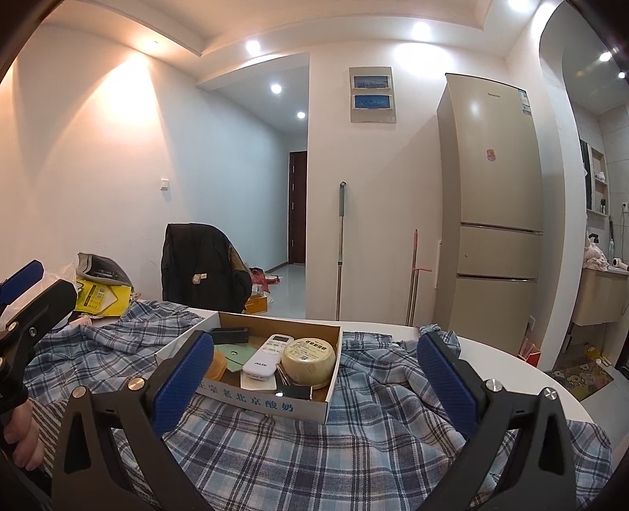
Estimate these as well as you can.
Q1. What is the true 3D distance from the mop handle located at column 340, row 251 to the beige fridge located at column 491, row 189? (in metres)
A1. 1.05 m

Q2. Is the white tabletop located at column 493, row 361 further away from the camera than pixel column 494, row 256?
A2. no

Q3. dist pixel column 262, row 80 to the dark jacket located at column 205, row 267? (in metres)
A3. 2.14 m

Q4. Which is farther away in this picture, pixel column 279, row 96 or the beige fridge located at column 491, row 189?
A4. pixel column 279, row 96

Q5. How much is the distance from pixel column 352, row 274 to the white tabletop located at column 493, row 361? (in metres)
A5. 1.36 m

